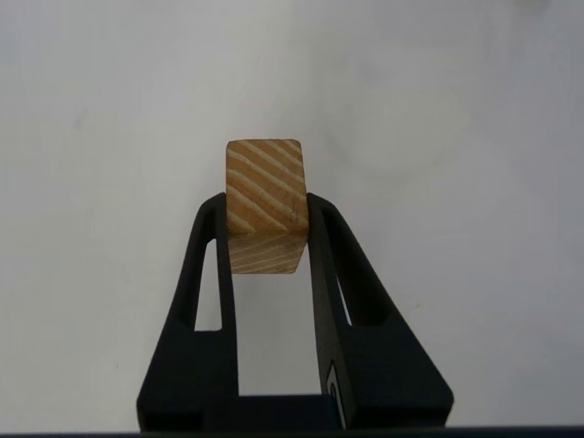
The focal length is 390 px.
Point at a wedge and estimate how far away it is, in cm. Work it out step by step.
Location: (265, 182)
Edges: (226, 208), (307, 205)
Apparent size = √((307 − 226)² + (208 − 205)²) = 81 px
Real size ≈ 2.5 cm
Depth = focal length × real size ÷ apparent size = 390 × 2.5 ÷ 81 = 12.0 cm
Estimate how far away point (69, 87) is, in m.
0.27
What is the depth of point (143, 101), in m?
0.27
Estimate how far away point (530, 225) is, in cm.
27.9
